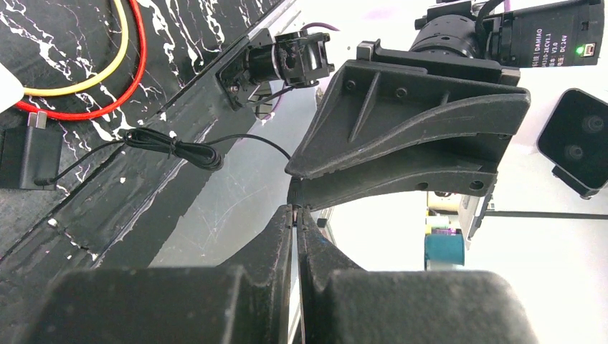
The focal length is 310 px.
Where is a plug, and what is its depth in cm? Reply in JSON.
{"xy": [30, 157], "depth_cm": 26.0}
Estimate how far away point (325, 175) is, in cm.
17.8
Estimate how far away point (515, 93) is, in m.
0.150
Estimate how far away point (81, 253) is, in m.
0.299
